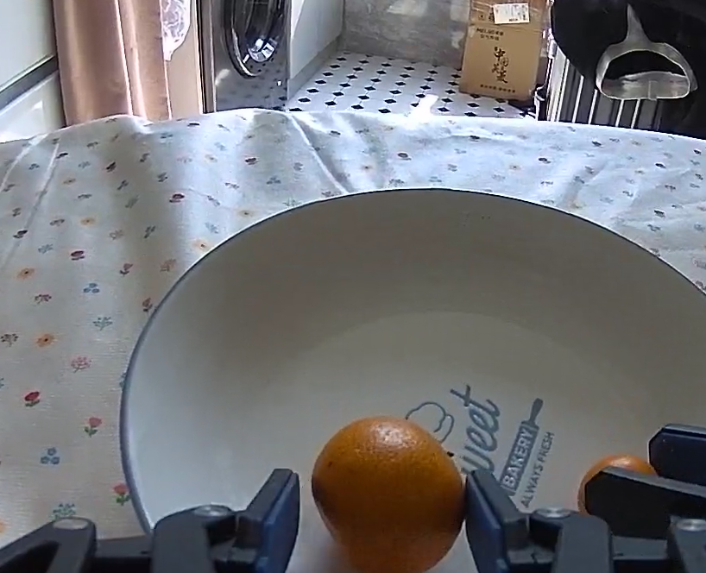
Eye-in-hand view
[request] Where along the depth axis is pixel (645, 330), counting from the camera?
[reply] About 224 millimeters
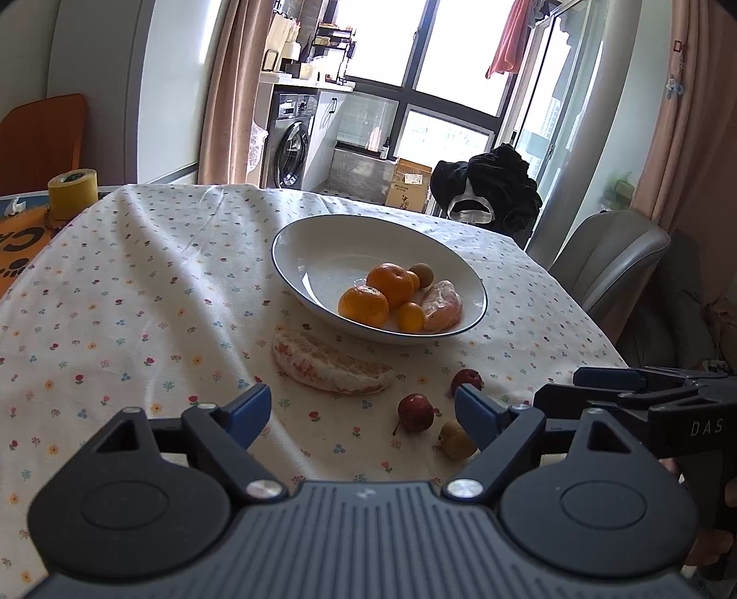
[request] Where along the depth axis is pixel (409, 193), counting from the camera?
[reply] About 2443 millimeters
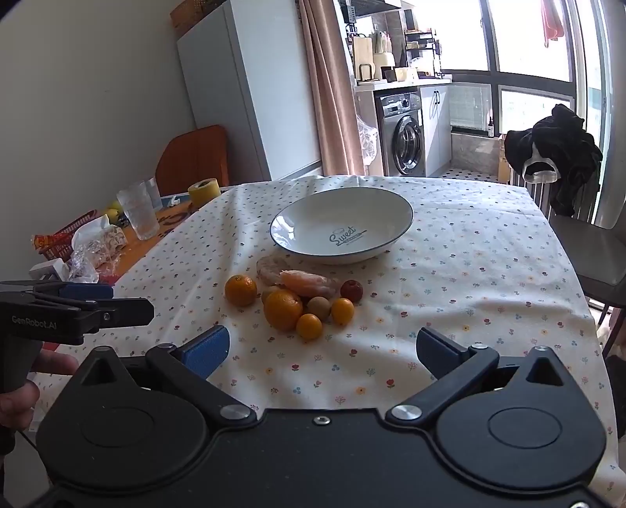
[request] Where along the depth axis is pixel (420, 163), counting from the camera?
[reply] About 2095 millimeters
